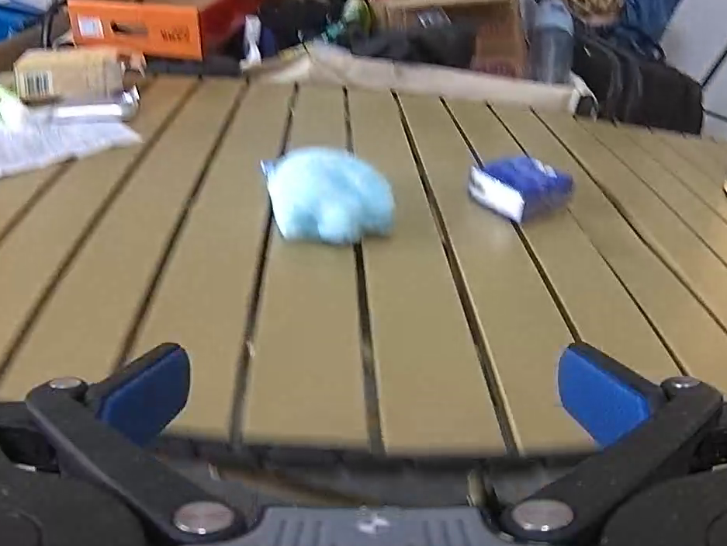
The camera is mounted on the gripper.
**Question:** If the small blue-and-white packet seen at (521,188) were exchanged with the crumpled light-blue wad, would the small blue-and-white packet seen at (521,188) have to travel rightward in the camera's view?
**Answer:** No.

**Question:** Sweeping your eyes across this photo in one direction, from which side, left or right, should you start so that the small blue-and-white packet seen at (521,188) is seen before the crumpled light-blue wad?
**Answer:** Right.

